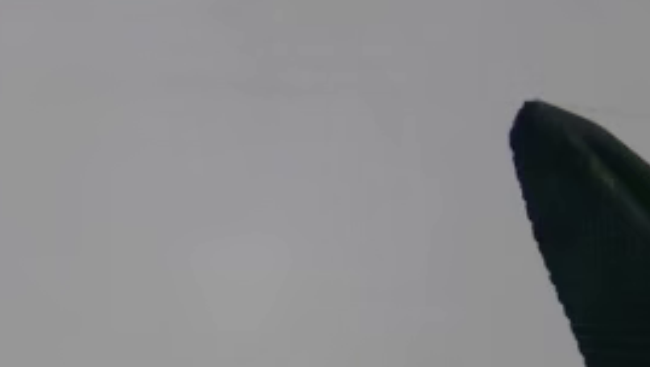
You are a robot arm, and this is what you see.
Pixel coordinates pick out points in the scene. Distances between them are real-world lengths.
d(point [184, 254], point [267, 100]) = 10 centimetres
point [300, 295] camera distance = 28 centimetres
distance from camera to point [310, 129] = 34 centimetres
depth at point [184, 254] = 28 centimetres
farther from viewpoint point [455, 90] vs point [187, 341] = Point [455, 90]
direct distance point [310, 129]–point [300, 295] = 9 centimetres
